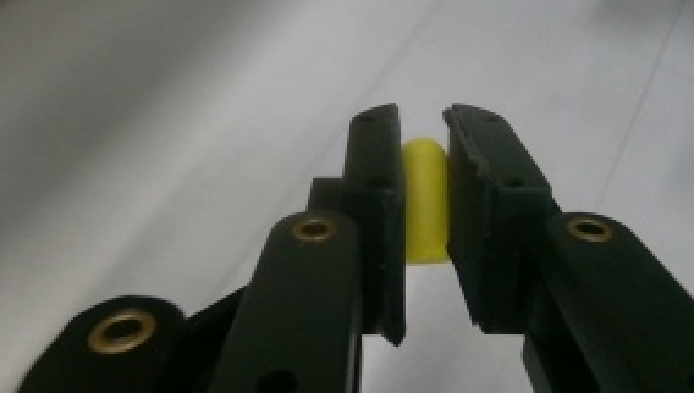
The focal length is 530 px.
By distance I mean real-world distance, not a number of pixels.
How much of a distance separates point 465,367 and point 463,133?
8.6 centimetres

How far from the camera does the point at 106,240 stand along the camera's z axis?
0.169 meters

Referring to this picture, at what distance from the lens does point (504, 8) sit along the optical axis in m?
0.226

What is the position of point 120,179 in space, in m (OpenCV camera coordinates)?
(-0.073, -0.006, 0.179)

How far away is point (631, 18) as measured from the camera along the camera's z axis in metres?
0.229

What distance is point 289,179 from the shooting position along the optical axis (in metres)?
0.182

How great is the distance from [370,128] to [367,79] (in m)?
0.103

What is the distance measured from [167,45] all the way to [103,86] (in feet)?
0.092

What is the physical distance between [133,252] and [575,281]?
139 millimetres

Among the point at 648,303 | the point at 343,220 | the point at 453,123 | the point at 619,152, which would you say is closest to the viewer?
the point at 648,303

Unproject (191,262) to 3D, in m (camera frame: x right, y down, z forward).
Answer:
(-0.047, 0.020, 0.167)

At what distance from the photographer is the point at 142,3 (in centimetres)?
21.4

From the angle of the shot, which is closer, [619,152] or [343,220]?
[343,220]

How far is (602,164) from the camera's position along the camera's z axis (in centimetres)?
19.2

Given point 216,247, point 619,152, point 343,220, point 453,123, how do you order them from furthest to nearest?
point 619,152 → point 216,247 → point 453,123 → point 343,220

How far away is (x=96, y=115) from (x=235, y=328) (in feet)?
0.505

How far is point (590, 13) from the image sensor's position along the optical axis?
228mm

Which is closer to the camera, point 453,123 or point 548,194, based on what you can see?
point 548,194

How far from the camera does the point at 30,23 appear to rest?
0.206m

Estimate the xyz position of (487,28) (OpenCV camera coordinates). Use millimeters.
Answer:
(59, -71, 220)

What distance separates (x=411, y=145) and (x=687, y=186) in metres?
0.147

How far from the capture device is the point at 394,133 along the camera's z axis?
0.103 m

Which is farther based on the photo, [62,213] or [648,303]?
[62,213]
